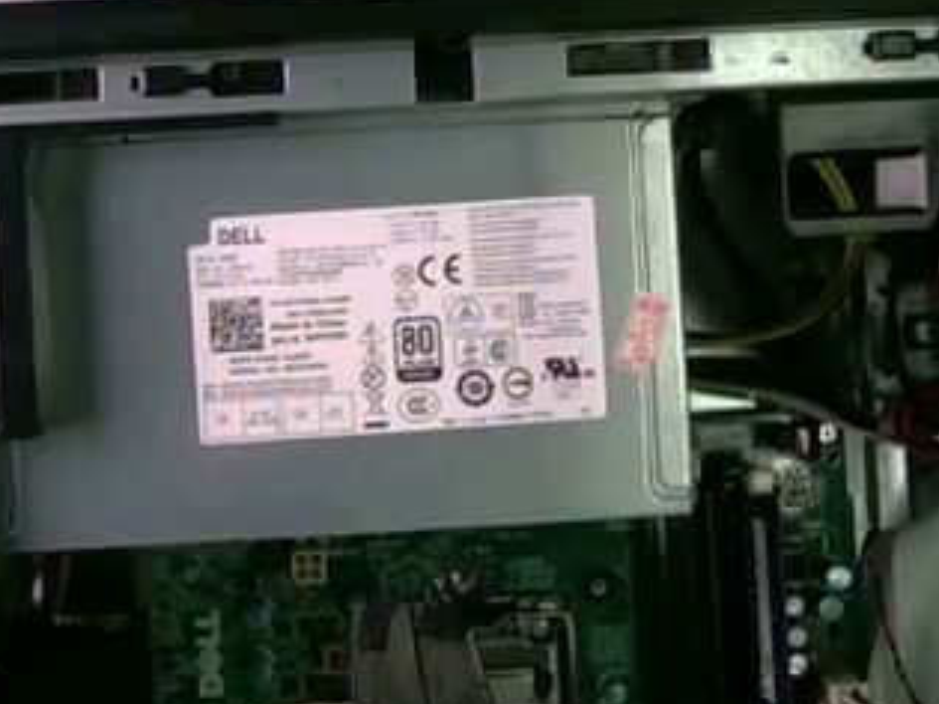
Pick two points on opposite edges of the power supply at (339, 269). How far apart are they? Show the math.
Physical span ≈ 7.8 cm
Opposite edges: (331, 121), (354, 532)
Span in pixels = √((354 - 331)² + (532 - 121)²) = 412 px
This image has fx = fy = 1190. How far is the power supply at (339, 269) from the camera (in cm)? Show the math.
Depth = focal length · physical span / span in pixels = 1190 · 7.8 / 412 = 22.5 cm
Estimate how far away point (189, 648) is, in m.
0.362
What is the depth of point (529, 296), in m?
0.225
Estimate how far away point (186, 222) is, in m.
0.224
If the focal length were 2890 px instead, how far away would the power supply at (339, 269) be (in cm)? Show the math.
Depth = focal length · physical span / span in pixels = 2890 · 7.8 / 412 = 54.7 cm
